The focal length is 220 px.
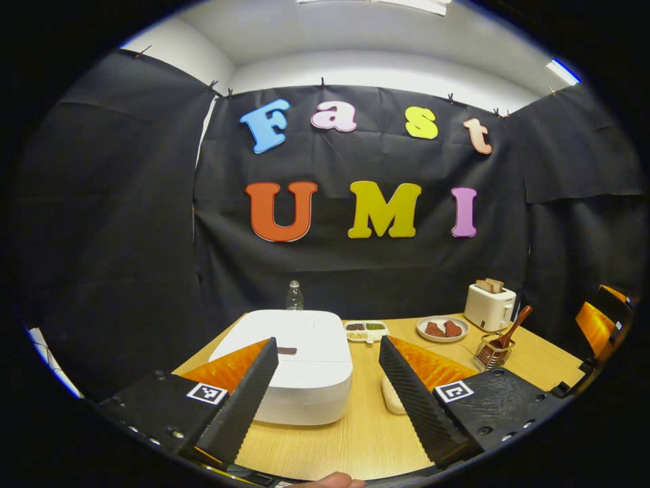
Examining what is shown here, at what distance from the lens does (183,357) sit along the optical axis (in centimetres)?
74.2

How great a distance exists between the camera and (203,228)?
3.084ft

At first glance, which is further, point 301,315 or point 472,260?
point 472,260

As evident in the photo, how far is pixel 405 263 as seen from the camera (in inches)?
40.11

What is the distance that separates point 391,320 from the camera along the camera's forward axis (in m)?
0.822

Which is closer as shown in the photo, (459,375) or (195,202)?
(459,375)

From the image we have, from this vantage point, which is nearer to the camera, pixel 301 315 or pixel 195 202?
pixel 301 315

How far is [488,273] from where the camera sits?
98.7cm

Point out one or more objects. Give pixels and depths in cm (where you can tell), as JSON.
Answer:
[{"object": "chopstick holder", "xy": [494, 351], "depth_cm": 35.1}, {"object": "bench", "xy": [342, 440]}, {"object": "dark button", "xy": [286, 350]}, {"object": "wooden spoon", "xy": [512, 330]}]

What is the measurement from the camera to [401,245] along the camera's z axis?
101.3 centimetres

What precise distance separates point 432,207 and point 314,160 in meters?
0.645

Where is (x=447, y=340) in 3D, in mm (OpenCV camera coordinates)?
(405, 364, 566)

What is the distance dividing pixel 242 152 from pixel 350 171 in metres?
0.551

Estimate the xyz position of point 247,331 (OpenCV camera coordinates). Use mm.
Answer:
(-146, 182, 354)

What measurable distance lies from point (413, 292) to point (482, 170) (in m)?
0.902

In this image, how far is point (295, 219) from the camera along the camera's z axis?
976 mm

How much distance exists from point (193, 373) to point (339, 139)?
108.8cm

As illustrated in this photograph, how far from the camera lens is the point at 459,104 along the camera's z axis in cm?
91.1
